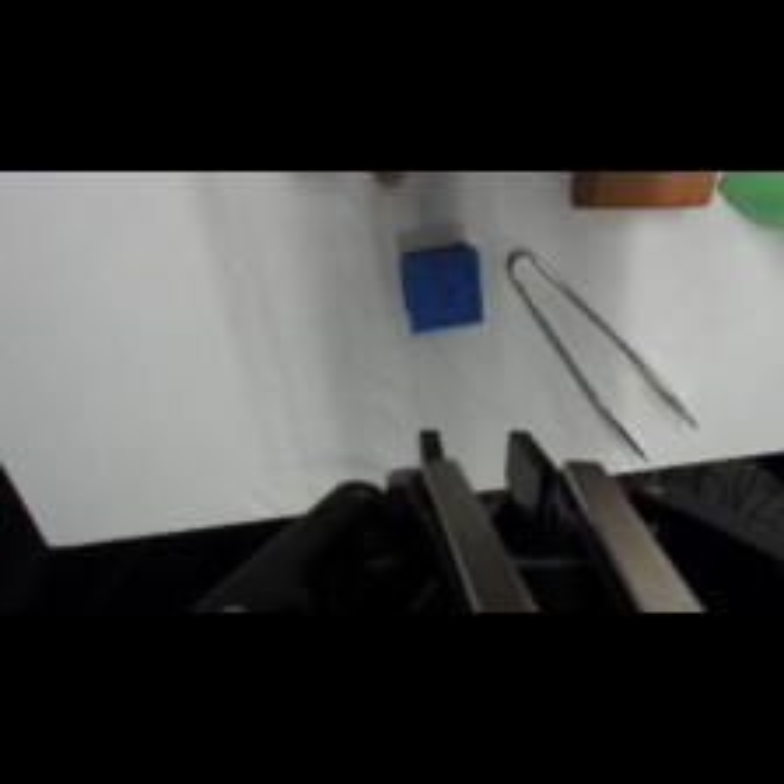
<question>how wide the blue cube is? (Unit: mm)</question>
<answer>53 mm</answer>
